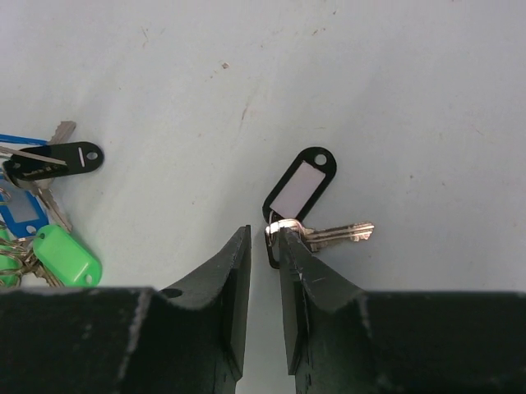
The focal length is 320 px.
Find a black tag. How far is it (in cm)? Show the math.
Pixel: (304, 182)
Edges: (276, 219), (327, 150)
Apparent span = sqrt((327 - 276)^2 + (219 - 150)^2) = 86 px
Real span ≈ 4.5 cm
Distance = focal length * real span / apparent span = 320 * 4.5 / 86 = 16.7 cm
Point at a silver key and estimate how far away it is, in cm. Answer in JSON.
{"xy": [316, 240], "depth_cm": 16.0}
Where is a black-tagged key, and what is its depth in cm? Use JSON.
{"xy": [83, 158], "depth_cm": 20.0}
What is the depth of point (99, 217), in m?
0.20
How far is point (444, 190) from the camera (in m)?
0.15
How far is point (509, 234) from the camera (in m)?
0.14
